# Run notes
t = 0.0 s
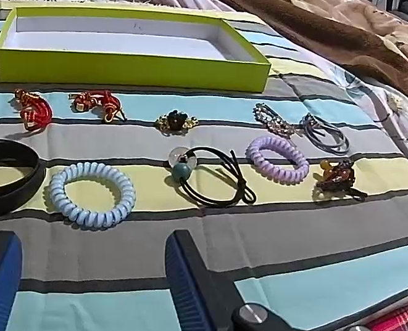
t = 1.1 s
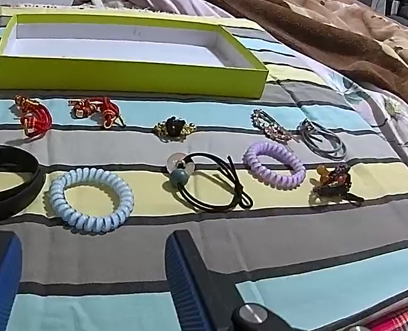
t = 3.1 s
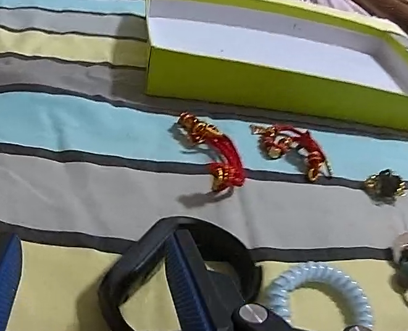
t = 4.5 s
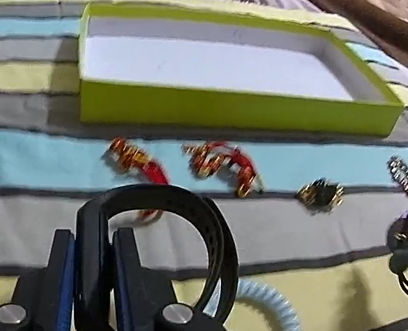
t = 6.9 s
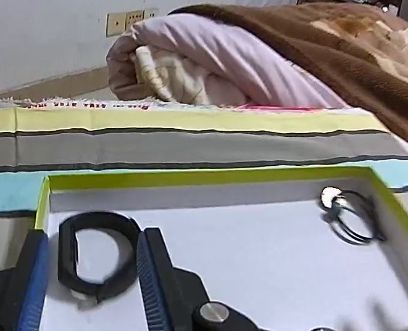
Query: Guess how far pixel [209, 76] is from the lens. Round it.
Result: about 63 centimeters
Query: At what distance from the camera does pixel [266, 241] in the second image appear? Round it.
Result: about 24 centimeters
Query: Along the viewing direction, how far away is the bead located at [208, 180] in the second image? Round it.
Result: about 28 centimeters
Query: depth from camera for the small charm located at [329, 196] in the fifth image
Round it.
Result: about 32 centimeters
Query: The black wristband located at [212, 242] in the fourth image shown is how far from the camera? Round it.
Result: about 14 centimeters
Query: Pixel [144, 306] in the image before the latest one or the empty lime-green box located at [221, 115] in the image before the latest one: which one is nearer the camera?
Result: pixel [144, 306] in the image before the latest one
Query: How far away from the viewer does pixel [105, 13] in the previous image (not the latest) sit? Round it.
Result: about 34 centimeters
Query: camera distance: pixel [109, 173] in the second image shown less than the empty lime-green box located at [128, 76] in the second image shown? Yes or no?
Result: yes
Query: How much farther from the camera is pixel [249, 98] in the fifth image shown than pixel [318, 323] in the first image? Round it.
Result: 42 centimeters
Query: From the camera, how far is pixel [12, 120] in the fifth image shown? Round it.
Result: about 32 centimeters
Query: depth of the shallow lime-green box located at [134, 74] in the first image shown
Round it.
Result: about 35 centimeters
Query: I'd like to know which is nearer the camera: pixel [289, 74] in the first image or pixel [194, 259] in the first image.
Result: pixel [194, 259] in the first image
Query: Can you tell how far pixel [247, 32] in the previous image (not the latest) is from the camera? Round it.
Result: about 39 centimeters
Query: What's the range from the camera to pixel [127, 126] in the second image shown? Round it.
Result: about 31 centimeters
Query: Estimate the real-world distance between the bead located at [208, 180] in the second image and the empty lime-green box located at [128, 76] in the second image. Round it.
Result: about 14 centimeters
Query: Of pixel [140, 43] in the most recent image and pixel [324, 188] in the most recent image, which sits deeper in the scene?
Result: pixel [140, 43] in the most recent image
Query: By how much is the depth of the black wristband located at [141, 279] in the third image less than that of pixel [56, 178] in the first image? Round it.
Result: 8 centimeters
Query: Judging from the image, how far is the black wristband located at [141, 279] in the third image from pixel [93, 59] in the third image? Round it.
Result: about 18 centimeters
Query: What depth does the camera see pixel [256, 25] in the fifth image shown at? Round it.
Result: about 66 centimeters
